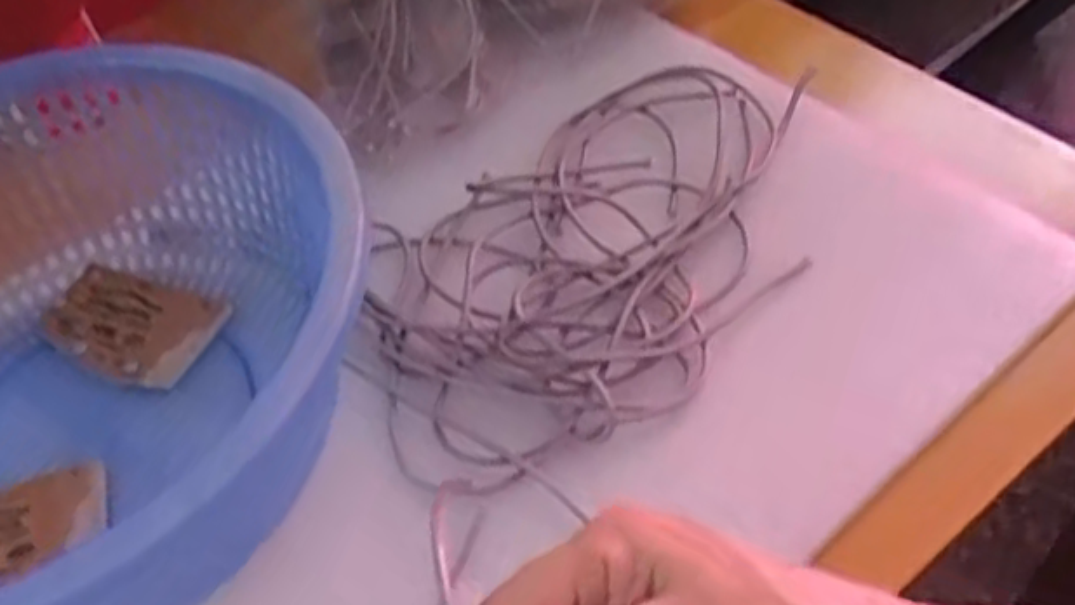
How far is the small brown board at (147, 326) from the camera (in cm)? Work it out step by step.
Endpoints: (51, 307), (203, 351)
Real size ≈ 7.9 cm
Size in the image = sqrt((203 - 51)^2 + (351 - 307)^2) = 158 px
Focal length ≈ 1000 px
Distance from the camera = focal length * real size / size in the image = 1000 * 7.9 / 158 = 50.0 cm
